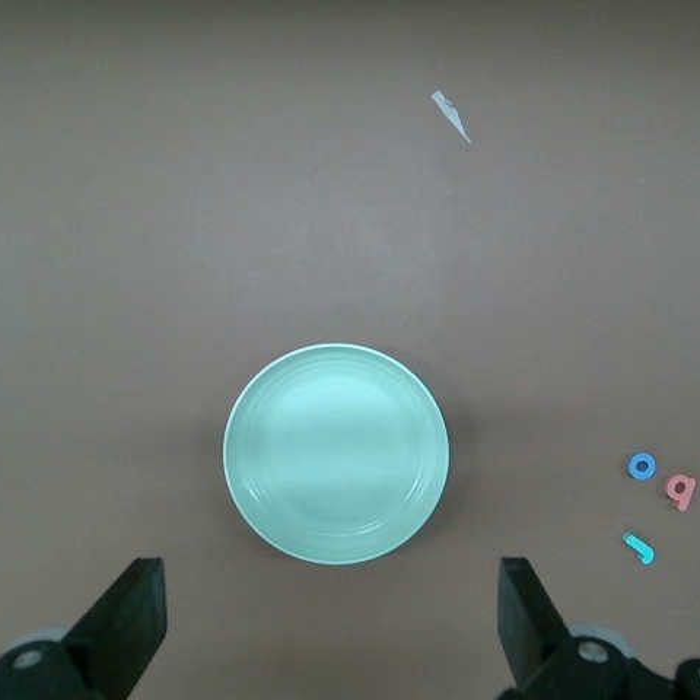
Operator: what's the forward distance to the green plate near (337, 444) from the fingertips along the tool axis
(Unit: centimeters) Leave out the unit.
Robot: 34.9
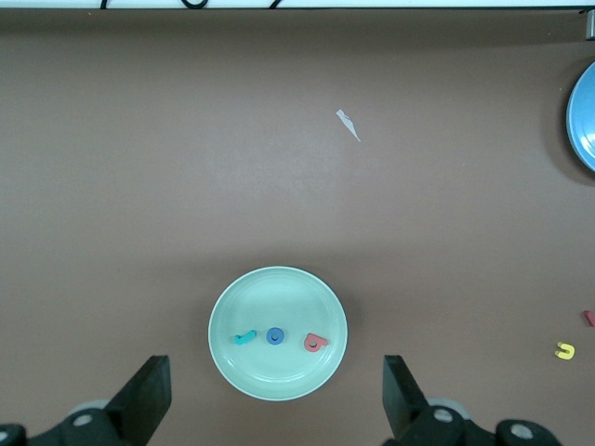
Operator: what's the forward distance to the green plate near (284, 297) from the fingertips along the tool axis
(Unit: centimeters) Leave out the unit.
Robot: 36.1
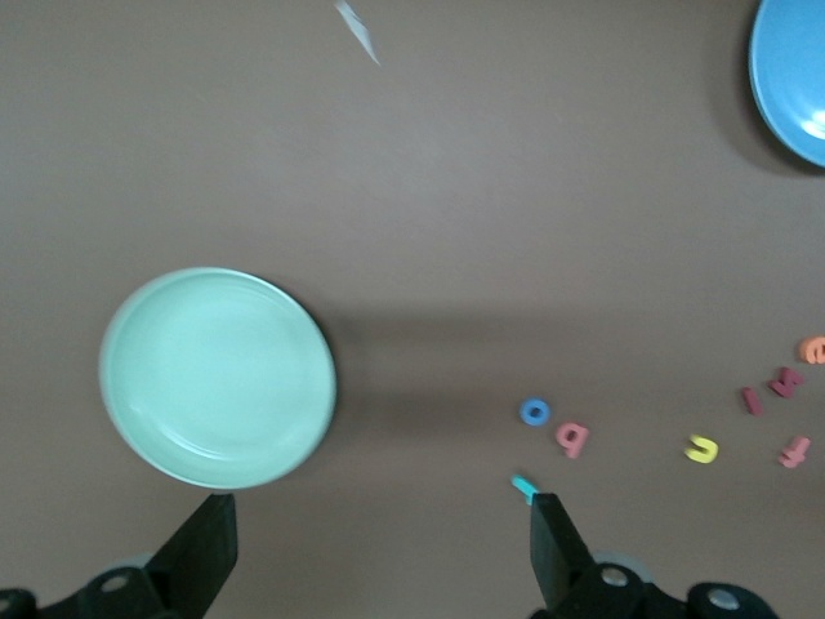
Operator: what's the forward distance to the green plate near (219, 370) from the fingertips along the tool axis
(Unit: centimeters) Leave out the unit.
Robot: 28.6
